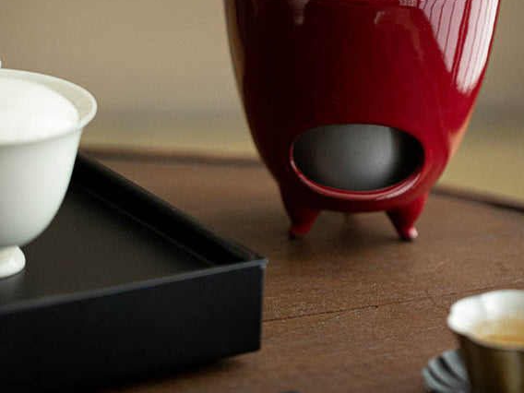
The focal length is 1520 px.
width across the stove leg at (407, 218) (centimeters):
1.4
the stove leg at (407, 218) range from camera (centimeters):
75.8
